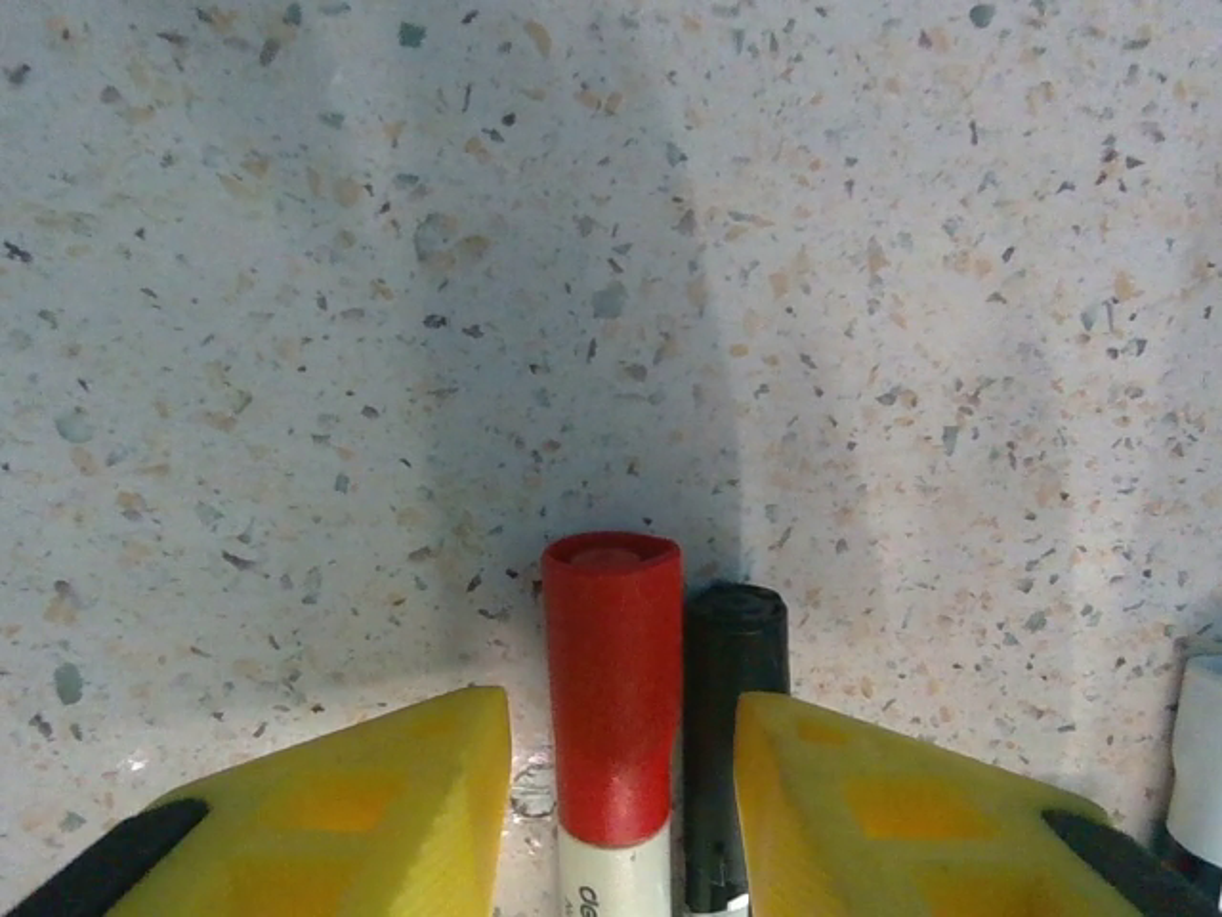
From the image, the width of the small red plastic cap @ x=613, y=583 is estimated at 1.7 cm.
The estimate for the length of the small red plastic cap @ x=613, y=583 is 4.0 cm.
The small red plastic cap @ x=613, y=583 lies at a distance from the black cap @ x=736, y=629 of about 1.9 cm.
